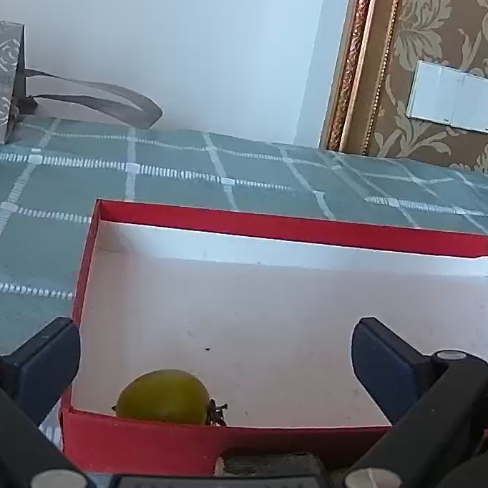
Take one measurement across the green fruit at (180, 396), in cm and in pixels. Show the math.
True size: about 3.4 cm
Opposite edges: (121, 391), (213, 399)
Apparent size = sqrt((213 - 121)^2 + (399 - 391)^2) = 92 px
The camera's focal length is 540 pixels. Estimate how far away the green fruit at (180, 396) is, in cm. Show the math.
Distance from the camera = focal length * true size / apparent size = 540 * 3.4 / 92 = 20.0 cm
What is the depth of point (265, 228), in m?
0.356
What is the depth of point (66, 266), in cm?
31.7
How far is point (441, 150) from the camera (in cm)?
81.7
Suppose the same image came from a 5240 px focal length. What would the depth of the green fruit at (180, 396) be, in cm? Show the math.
Distance from the camera = focal length * true size / apparent size = 5240 * 3.4 / 92 = 193.7 cm
